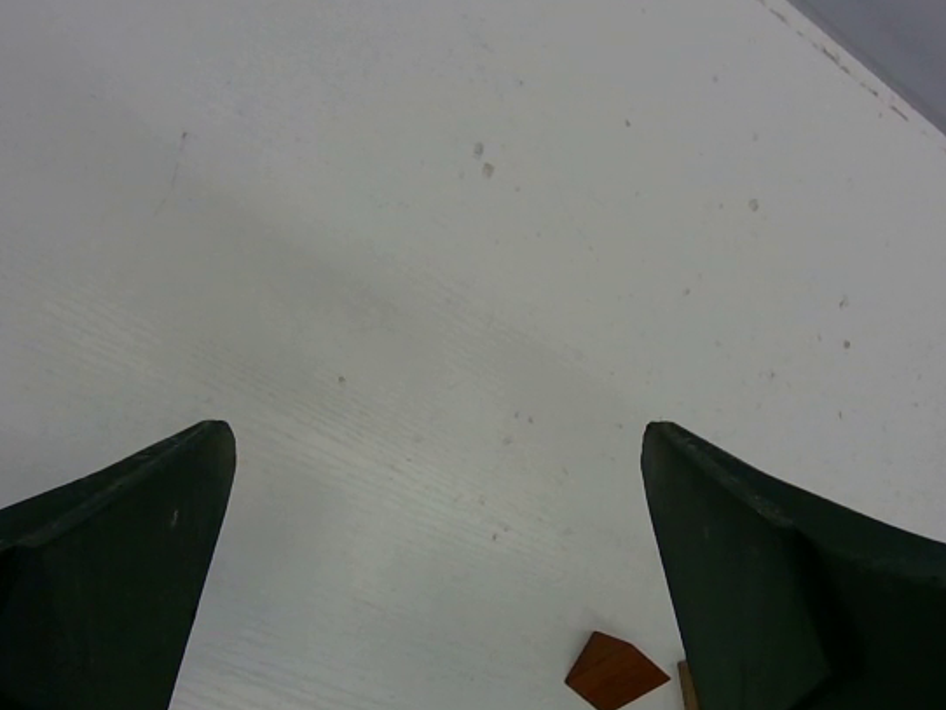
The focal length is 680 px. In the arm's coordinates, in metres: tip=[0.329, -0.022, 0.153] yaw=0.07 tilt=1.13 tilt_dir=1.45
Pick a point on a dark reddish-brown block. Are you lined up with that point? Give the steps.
Dark reddish-brown block: at (615, 674)
Where the gripper would land if lowered straight down: (307, 498)
Offset right in the picture ≈ 0.149 m
Offset up in the picture ≈ -0.081 m
Picture right, in the arm's axes = (cos(yaw), sin(yaw)) = (cos(0.07), sin(0.07)) = (0.998, 0.070)
Picture up, in the arm's axes = (-sin(yaw), cos(yaw)) = (-0.070, 0.998)
Move = offset right × picture right + offset up × picture up = 0.149 × (0.998, 0.070) + (-0.081) × (-0.070, 0.998) = (0.154, -0.070) m
Goal = tip + move = (0.329, -0.022) + (0.154, -0.070) = (0.483, -0.092) m
Distance to move = √(0.154² + (-0.070)²) = 0.169 m
Lined up (within 0.02 m)? 0.169 ≥ 0.02, so no
